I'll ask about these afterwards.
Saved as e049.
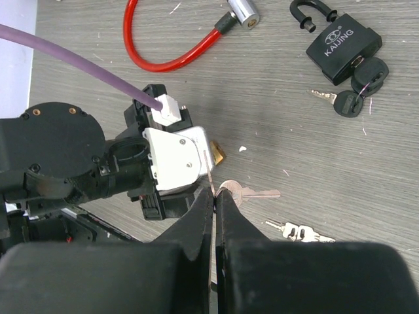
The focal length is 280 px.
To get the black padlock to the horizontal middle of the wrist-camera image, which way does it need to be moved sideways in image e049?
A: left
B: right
A
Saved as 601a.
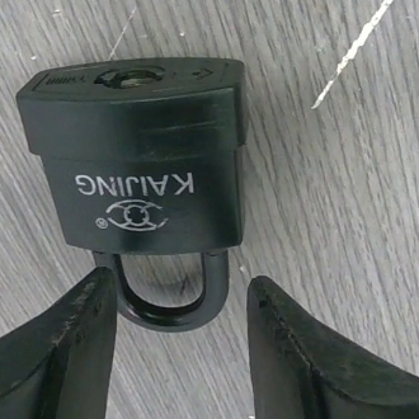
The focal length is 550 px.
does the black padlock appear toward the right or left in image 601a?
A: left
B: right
A
